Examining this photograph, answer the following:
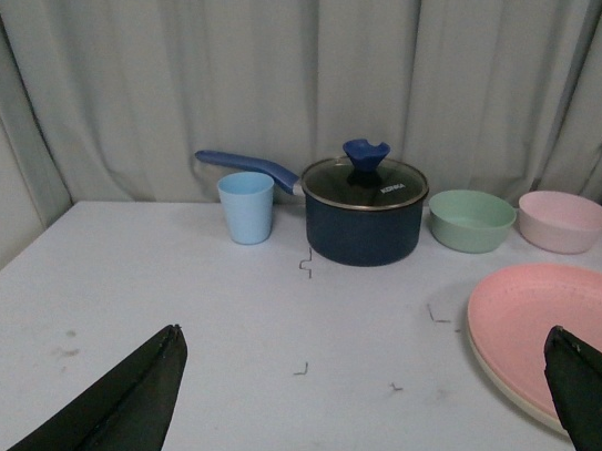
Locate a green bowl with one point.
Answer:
(471, 221)

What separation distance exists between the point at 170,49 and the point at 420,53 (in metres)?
0.324

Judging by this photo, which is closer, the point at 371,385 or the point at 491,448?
the point at 491,448

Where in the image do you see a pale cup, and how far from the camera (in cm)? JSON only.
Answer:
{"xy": [247, 205], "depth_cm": 58.7}

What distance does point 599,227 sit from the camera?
0.599 metres

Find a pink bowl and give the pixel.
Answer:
(563, 221)

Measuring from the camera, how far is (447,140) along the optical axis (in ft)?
2.074

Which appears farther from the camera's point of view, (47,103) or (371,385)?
(47,103)

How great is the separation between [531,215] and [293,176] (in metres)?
0.337

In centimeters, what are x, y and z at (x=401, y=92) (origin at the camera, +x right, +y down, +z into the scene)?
(13.7, -18.0, 60.0)

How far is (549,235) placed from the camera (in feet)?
1.930

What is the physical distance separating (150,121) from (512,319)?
538mm

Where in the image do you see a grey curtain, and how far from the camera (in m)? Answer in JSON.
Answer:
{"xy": [294, 64], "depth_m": 0.591}

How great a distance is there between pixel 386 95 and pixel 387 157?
0.308 ft

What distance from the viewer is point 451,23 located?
1.778 ft

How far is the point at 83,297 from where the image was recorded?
0.536 m

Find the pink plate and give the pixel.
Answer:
(565, 324)

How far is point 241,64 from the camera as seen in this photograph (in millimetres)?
592

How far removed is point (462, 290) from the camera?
0.528 meters

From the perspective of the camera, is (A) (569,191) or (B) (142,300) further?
(A) (569,191)

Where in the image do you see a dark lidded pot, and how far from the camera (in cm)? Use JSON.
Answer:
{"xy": [363, 214], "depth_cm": 52.7}

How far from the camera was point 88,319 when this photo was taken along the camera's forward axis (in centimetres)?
50.0

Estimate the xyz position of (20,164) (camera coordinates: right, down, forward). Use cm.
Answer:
(-39.1, -8.5, 62.7)
